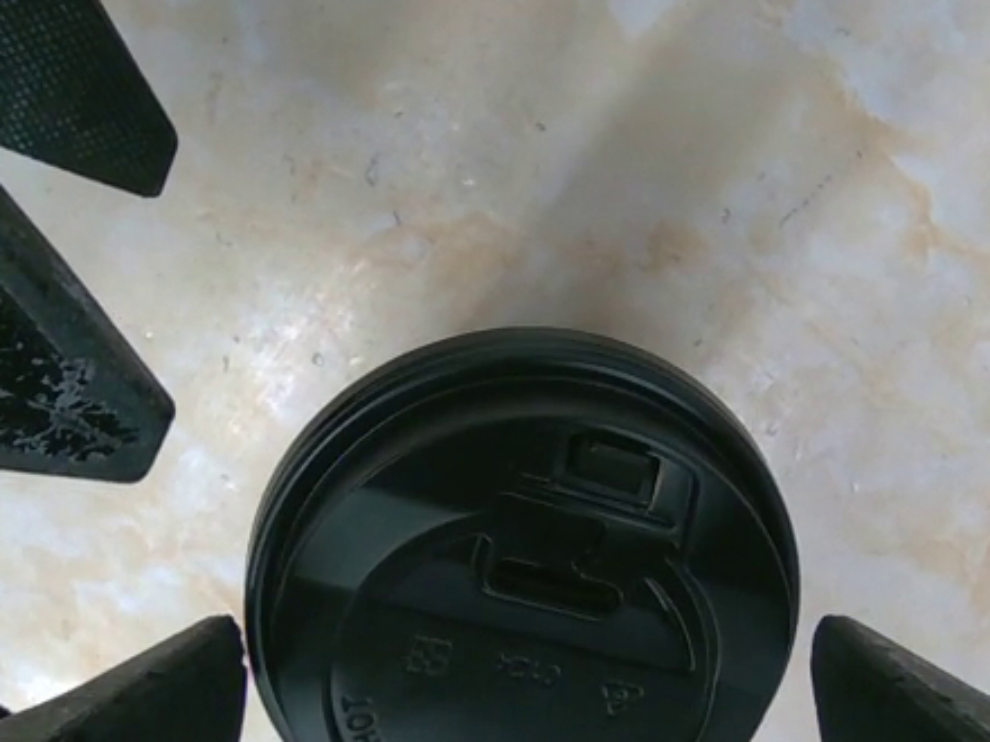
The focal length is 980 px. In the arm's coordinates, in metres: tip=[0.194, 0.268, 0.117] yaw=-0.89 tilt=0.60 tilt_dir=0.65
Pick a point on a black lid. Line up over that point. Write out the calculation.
Black lid: at (523, 558)
Spot straight below the gripper: (528, 630)
Offset right in the image ≈ -0.001 m
Offset up in the image ≈ 0.014 m
Image right, in the arm's axes = (cos(yaw), sin(yaw)) = (cos(-0.89), sin(-0.89)) = (0.629, -0.777)
Image up, in the arm's axes = (-sin(yaw), cos(yaw)) = (0.777, 0.629)
Move = offset right × image right + offset up × image up = -0.001 × (0.629, -0.777) + 0.014 × (0.777, 0.629) = (0.010, 0.010) m
Target = tip + move = (0.194, 0.268) + (0.010, 0.010) = (0.204, 0.278) m
Distance to move = √(0.010² + 0.010²) = 0.014 m
Lined up before the move (within 0.02 m)? 0.014 < 0.02, so yes
